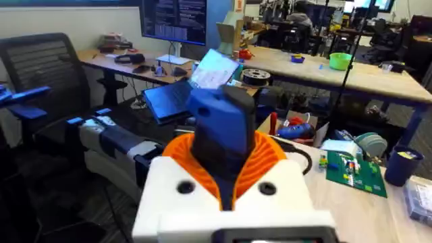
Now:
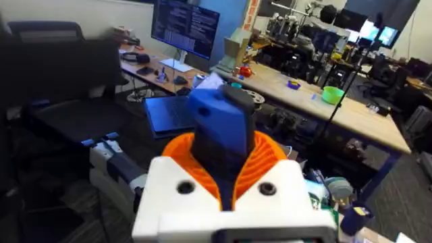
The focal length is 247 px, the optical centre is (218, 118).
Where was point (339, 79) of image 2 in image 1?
[344, 43]
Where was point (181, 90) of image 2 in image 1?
[181, 79]
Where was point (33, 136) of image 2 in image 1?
[42, 158]
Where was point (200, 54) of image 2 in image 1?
[195, 42]
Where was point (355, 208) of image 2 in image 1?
[400, 153]
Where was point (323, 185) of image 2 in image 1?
[353, 142]
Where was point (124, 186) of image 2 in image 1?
[122, 159]
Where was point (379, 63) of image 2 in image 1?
[381, 28]
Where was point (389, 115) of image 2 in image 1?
[404, 71]
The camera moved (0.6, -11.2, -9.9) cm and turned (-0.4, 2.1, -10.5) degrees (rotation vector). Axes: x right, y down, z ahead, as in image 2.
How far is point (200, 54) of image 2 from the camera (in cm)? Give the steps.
Match in image 1: (195, 42)
Lens distortion: small
Without the rotation = (195, 42) rotated by (0.4, -2.1, 10.5) degrees = (200, 36)
Parallax in y = 36 − 54 = -18 px
Pixels from centre = 36 − 118 = -82 px
Depth = (focal length × move down − pixels from centre × move ahead) / parallax = (247 × (-11.2) − (-82) × (-9.9)) / (-18) = (-2766.4 − 811.8) / (-18) = -3578.2 / (-18) = 198.8 cm
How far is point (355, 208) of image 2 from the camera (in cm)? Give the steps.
Match in image 1: (400, 153)
Lens distortion: small
Without the rotation = (400, 153) rotated by (0.4, -2.1, 10.5) degrees = (377, 181)
Parallax in y = 181 − 208 = -27 px
Pixels from centre = 181 − 118 = 63 px
Depth = (focal length × move down − pixels from centre × move ahead) / parallax = (247 × (-11.2) − 63 × (-9.9)) / (-27) = (-2766.4 − (-623.7)) / (-27) = -2142.7 / (-27) = 79.4 cm
